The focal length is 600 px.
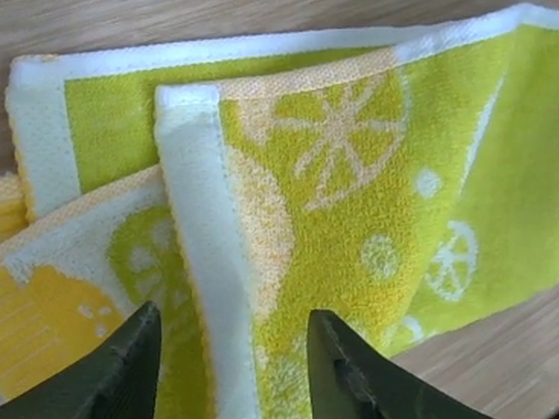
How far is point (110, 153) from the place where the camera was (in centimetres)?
17.4

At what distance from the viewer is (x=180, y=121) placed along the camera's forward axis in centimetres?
17.9

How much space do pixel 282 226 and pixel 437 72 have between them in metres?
0.066

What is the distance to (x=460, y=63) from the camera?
187mm

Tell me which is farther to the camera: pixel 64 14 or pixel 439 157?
pixel 439 157

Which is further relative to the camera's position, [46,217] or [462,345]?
[462,345]

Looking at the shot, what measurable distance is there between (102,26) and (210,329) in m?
0.090

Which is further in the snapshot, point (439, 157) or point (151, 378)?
point (439, 157)

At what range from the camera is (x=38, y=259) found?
157mm

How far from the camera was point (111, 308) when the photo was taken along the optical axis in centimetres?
16.8

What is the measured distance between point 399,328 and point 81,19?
156 millimetres

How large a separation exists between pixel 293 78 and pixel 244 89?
0.016 metres

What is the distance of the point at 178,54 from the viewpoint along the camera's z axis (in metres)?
0.181

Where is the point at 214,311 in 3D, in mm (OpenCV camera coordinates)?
(-18, 28, 160)

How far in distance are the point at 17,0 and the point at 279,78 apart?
0.255 feet

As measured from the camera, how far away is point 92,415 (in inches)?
3.06

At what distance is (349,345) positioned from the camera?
11.0cm

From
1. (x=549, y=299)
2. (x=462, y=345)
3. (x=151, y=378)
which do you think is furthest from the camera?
(x=549, y=299)

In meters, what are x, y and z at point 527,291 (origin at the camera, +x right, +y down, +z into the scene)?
(0.114, 0.038, 0.278)

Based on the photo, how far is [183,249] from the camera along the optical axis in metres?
0.170

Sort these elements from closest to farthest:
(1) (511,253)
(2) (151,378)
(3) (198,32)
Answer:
(2) (151,378) < (3) (198,32) < (1) (511,253)

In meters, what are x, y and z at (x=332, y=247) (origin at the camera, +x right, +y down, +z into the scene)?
(0.016, 0.011, 0.178)

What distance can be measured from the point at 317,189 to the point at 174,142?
0.147 ft
